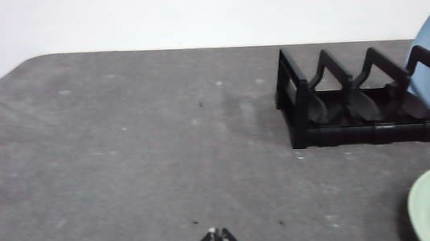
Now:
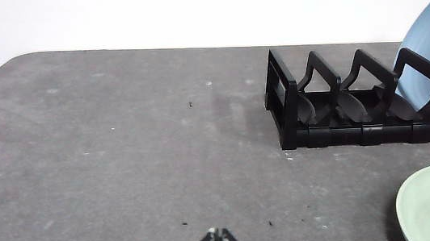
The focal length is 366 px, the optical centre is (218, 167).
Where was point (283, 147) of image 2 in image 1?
[294, 147]
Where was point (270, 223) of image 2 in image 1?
[281, 222]
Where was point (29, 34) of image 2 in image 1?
[42, 36]
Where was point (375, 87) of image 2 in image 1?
[387, 85]
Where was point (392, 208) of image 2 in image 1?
[404, 207]
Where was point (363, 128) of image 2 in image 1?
[375, 127]
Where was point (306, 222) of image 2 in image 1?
[317, 221]
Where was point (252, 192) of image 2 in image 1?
[262, 191]
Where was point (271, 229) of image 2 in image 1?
[281, 228]
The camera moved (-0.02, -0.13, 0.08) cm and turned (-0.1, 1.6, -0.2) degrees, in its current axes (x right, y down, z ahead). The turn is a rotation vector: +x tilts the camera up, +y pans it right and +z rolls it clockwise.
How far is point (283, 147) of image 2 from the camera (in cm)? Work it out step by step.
Same point in image 1: (294, 147)
Lens distortion: small
Without the rotation = (294, 147) rotated by (0.1, -1.6, 0.2) degrees = (283, 147)
Parallax in x = 283 − 283 = 0 px, too small to triangulate
Depth by eye ≈ 41.2 cm
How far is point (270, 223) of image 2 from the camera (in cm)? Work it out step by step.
Same point in image 1: (281, 222)
Lens distortion: small
Without the rotation = (281, 222) rotated by (0.1, -1.6, 0.2) degrees = (270, 221)
Parallax in y = 221 − 223 = -2 px, too small to triangulate
Depth by eye ≈ 31.2 cm
